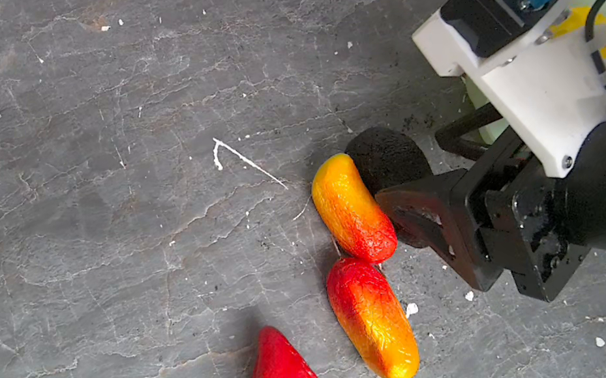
1. Next, the distance between the spot at (206,79) and the spot at (105,292). Answer in cm.
That's roughly 17.8 centimeters.
2. Is the distance from the camera to the spot at (105,292) smaller than the distance from the camera to the spot at (479,17)? (Y/N)
N
3. Depth comparison between the spot at (563,272) and the spot at (357,0): which is farther?
That's the spot at (357,0).
4. Checking: how far is the spot at (492,39) from my camera right now? Answer in cm.
I'd estimate 23.1 centimeters.
